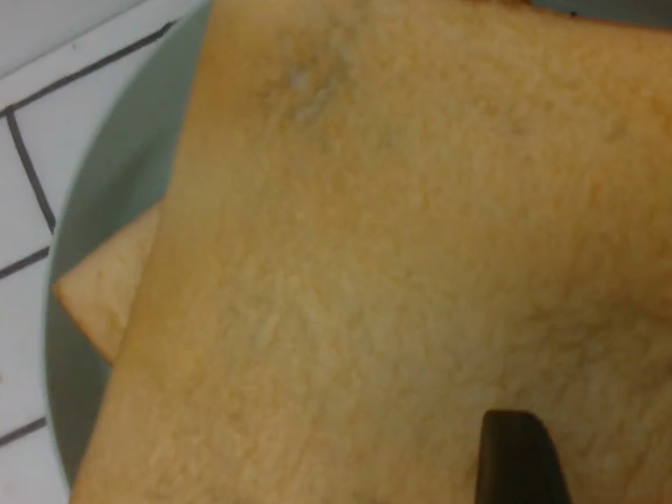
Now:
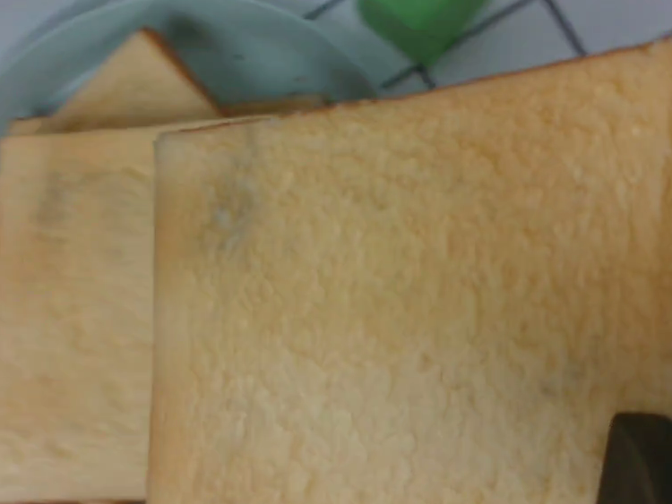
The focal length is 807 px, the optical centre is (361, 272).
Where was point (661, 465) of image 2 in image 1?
on the gripper
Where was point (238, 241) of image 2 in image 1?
moved
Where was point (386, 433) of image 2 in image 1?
moved
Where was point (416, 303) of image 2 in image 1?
moved
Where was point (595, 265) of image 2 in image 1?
moved
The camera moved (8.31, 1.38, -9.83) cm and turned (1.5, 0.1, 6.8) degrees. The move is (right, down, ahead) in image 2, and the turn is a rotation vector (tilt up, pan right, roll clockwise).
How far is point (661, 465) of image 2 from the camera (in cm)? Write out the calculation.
Match in image 1: it moves with the camera, so can't triangulate
Depth ≈ 9.7 cm
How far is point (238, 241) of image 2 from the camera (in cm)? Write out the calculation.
Match in image 1: it moved, so can't triangulate
Depth ≈ 13.4 cm
